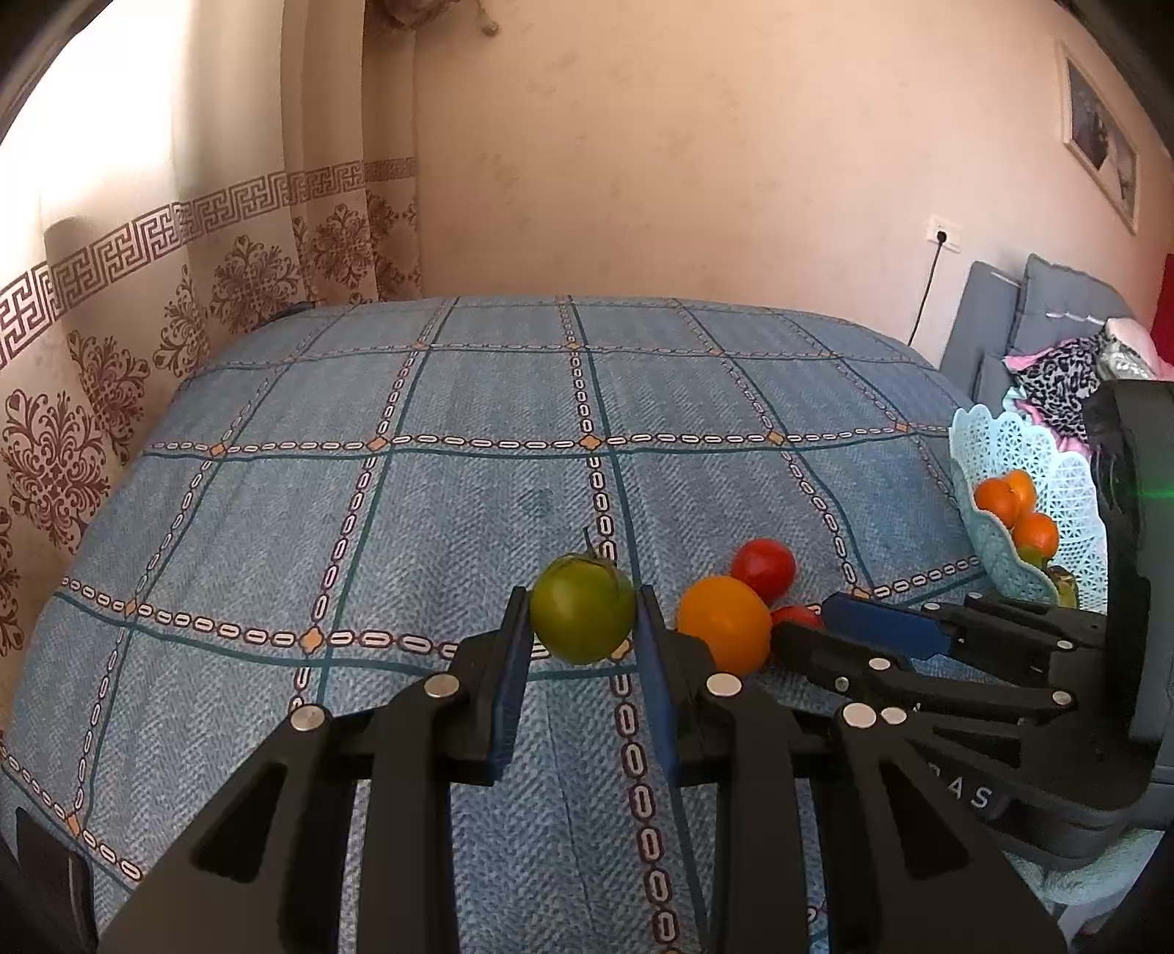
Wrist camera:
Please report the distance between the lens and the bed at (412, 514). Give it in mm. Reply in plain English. Relative to the camera, the bed at (412, 514) sits at a depth of 209 millimeters.
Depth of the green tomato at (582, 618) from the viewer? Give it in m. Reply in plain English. The range from the camera to the green tomato at (582, 618) is 0.106 meters.
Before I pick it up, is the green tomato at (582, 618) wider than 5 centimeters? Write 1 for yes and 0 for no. 0
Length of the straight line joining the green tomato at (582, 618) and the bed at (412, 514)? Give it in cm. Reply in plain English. The bed at (412, 514) lies at a distance from the green tomato at (582, 618) of about 13.4 centimeters.
